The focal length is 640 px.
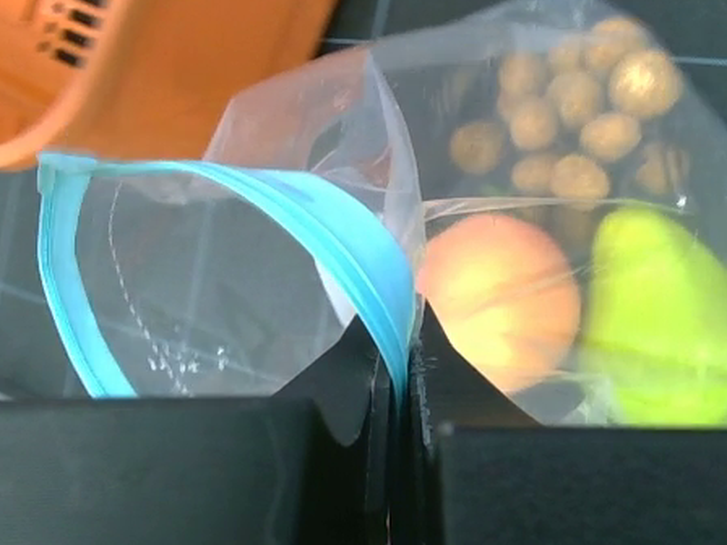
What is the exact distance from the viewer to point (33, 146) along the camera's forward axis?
10.38 inches

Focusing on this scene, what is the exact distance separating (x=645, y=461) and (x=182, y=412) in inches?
0.95

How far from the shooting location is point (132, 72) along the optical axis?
263 millimetres

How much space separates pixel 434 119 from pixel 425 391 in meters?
0.274

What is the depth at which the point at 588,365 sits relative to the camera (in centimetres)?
27.2

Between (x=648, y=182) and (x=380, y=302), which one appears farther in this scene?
(x=648, y=182)

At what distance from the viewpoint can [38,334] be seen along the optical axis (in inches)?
20.39

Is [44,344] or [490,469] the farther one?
[44,344]

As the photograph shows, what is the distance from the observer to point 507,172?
1.053ft

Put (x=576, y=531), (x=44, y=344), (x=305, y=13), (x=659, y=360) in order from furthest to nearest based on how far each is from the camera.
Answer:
(x=44, y=344)
(x=305, y=13)
(x=659, y=360)
(x=576, y=531)

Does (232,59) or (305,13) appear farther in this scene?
(305,13)

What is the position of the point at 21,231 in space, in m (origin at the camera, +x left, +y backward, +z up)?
(0.276, -0.530, 0.034)

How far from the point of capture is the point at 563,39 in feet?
1.059

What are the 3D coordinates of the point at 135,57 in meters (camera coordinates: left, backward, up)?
(0.093, -0.261, 0.088)

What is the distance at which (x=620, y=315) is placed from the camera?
0.930 feet

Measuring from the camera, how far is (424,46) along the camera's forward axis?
1.168ft

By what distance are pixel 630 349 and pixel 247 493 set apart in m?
0.275

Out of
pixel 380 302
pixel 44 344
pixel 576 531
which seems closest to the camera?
pixel 576 531

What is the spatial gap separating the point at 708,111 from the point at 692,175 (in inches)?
1.27

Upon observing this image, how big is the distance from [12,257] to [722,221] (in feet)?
1.700

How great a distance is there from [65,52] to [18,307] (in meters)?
0.205

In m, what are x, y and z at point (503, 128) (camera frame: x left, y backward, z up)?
(-0.074, -0.328, 0.076)

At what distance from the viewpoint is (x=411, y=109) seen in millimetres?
344
